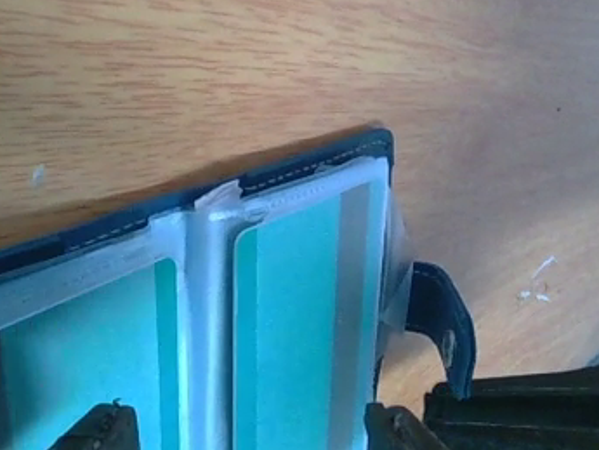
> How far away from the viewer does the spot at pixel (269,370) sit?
About 145 millimeters
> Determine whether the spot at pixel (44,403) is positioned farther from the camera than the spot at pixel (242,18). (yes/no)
No
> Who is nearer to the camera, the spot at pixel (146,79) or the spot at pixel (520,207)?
The spot at pixel (146,79)
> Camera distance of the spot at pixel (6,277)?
About 99 millimeters
